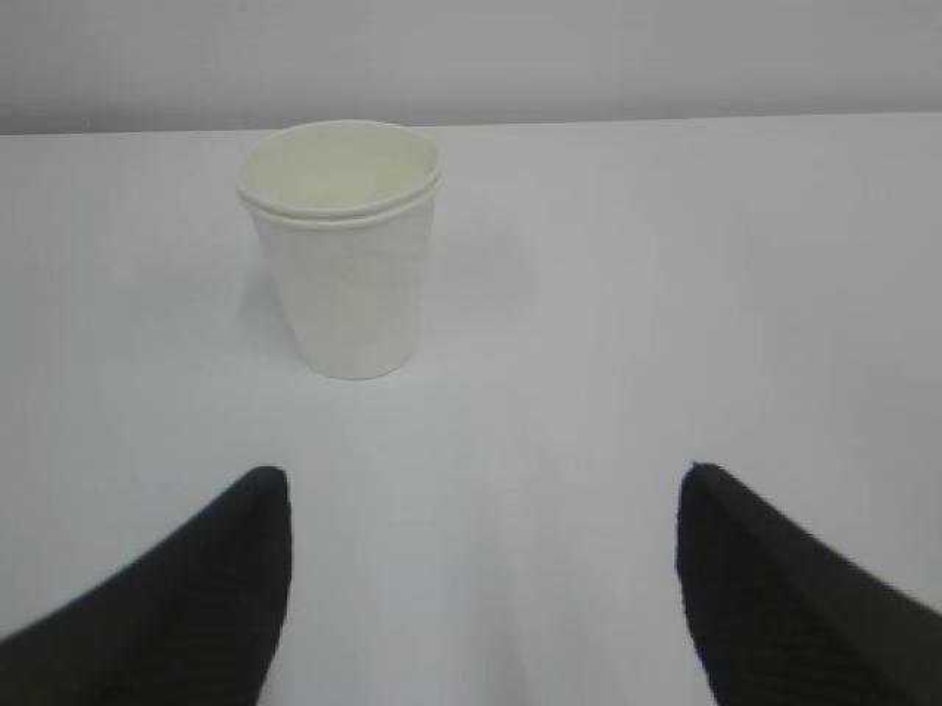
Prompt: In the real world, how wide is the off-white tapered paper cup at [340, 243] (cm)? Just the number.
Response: 6.0

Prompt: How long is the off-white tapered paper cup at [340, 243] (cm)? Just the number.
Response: 10.0

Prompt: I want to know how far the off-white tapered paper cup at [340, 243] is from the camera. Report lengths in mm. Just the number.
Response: 247

